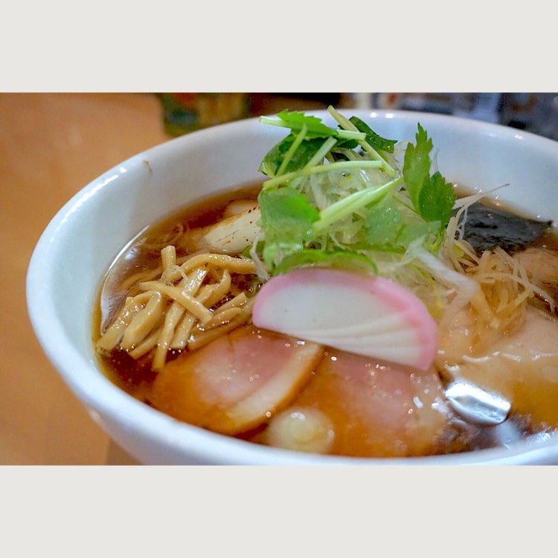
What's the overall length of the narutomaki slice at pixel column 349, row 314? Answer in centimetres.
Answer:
5.4 cm.
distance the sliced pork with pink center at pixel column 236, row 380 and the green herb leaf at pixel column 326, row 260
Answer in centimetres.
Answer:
4.4 cm.
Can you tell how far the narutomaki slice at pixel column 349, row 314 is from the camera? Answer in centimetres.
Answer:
23.2 cm.
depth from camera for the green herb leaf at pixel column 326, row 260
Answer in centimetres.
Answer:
22.8 cm.
